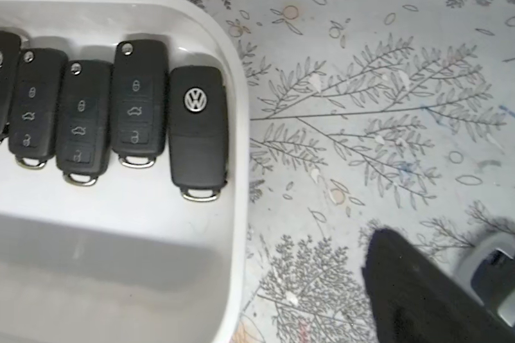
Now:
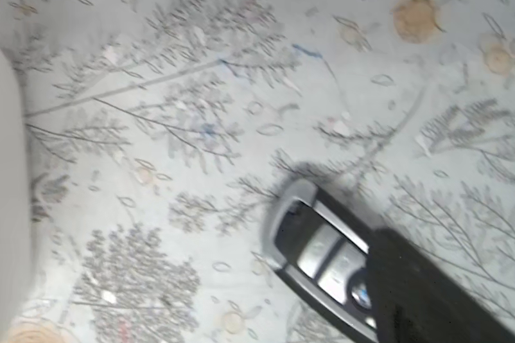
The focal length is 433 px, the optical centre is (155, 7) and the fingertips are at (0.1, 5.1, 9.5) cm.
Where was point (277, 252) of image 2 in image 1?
[473, 294]
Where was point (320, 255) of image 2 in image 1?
out of view
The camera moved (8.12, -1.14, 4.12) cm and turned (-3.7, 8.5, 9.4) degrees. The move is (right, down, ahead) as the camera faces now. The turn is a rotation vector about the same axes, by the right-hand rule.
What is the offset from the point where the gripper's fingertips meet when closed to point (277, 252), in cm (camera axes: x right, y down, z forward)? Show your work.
Same point in image 1: (473, 294)
Lens distortion: small
Corrected for the turn = (473, 294) rotated by (3.7, -8.5, -9.4) degrees = (409, 188)
Parallax in x = 409 - 277 = 132 px
Pixels from centre = 409 - 155 = 254 px
Depth = (focal length · move right - pixels from centre · move ahead) / parallax = (433 · 8.12 - 254 · 4.12) / 132 = (3515.96 - 1046.48) / 132 = 2469.48 / 132 = 18.7 cm
Right of the camera ≈ 5.3 cm
Down from the camera ≈ 9.9 cm
From the fingertips = (right, down, depth) - fingertips = (5.3, 9.9, 18.7) - (0.1, 5.1, 9.5) = (5.2, 4.8, 9.2) cm
Would the fingertips close on that exact spot? no
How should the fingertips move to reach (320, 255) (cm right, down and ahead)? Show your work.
Same point in image 1: out of view, so can't triangulate
Depth by eye ≈ 18.4 cm
Right of the camera ≈ 7.0 cm
Down from the camera ≈ 9.8 cm
From the fingertips = (right, down, depth) - fingertips = (7.0, 9.8, 18.4) - (0.1, 5.1, 9.5) = (6.9, 4.7, 8.9) cm
Would the fingertips close on that exact spot? no
